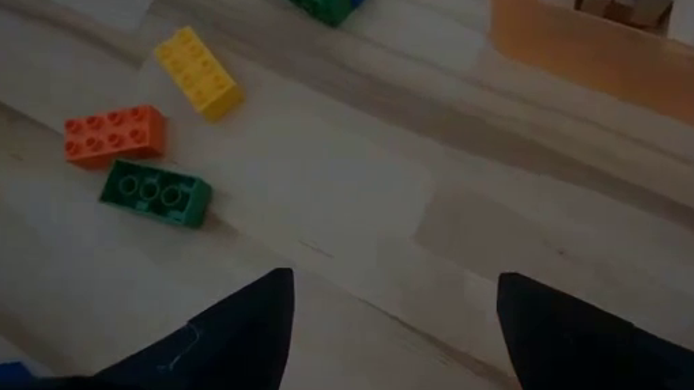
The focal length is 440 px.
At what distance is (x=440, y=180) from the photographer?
0.930 feet

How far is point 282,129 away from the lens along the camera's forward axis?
31.1 cm

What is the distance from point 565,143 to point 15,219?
15.23 inches

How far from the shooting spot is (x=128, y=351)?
0.29m

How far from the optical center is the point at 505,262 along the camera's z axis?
263 millimetres

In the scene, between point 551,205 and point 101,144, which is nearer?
point 551,205

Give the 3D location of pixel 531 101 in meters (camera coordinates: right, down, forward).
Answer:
(0.121, -0.061, 0.287)

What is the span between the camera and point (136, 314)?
0.959ft

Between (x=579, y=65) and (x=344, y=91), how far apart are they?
0.15m

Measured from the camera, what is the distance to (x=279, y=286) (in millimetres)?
95

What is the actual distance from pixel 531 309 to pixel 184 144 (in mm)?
284

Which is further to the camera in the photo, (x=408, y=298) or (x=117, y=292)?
(x=117, y=292)

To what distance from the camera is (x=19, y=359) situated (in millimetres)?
297

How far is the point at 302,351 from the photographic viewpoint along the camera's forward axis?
0.27 meters

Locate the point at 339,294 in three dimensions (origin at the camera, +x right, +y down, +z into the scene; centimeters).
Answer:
(-0.4, 6.2, 27.4)

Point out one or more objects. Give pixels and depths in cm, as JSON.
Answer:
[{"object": "orange brick", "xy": [117, 135], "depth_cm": 30.4}, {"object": "yellow brick", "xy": [197, 74], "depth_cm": 31.0}, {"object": "green brick", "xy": [157, 190], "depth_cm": 29.0}]

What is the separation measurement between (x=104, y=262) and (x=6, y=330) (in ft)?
0.27

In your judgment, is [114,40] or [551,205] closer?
[551,205]
